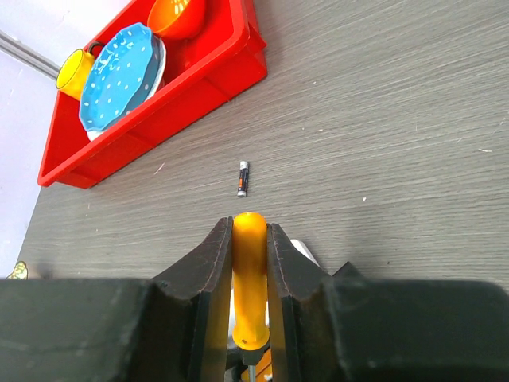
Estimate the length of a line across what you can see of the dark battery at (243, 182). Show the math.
Actual span ~ 4.2 cm
Opposite edges: (242, 197), (245, 161)
Apparent span = sqrt((245 - 242)**2 + (197 - 161)**2) = 36 px
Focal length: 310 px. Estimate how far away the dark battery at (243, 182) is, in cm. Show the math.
Distance = focal length * actual span / apparent span = 310 * 4.2 / 36 = 36.2 cm
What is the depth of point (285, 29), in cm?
40.7
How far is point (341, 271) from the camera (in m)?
0.256
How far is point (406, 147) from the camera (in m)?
0.267
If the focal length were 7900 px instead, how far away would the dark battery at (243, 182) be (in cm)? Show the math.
Distance = focal length * actual span / apparent span = 7900 * 4.2 / 36 = 921.7 cm
